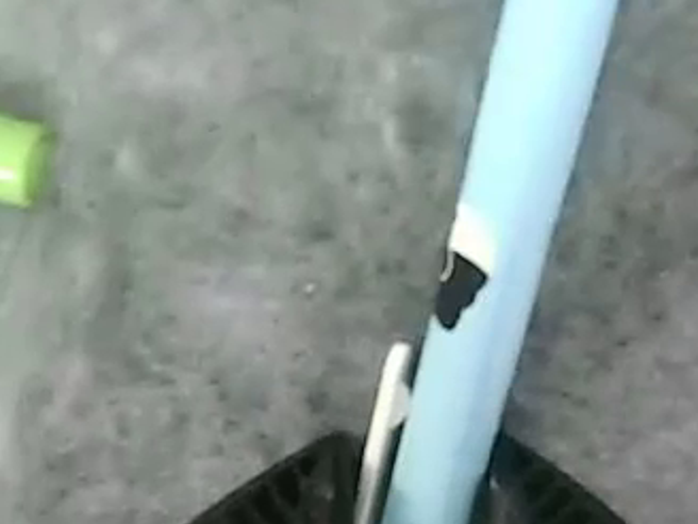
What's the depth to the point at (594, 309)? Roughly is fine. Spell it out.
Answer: One hundred fourteen millimetres.
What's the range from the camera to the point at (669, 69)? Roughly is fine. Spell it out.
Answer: One hundred seven millimetres.
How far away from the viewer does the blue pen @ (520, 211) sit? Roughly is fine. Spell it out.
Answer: One hundred millimetres.
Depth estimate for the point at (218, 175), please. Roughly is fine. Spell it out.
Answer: One hundred twelve millimetres.
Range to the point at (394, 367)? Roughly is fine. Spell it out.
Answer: One hundred sixteen millimetres.
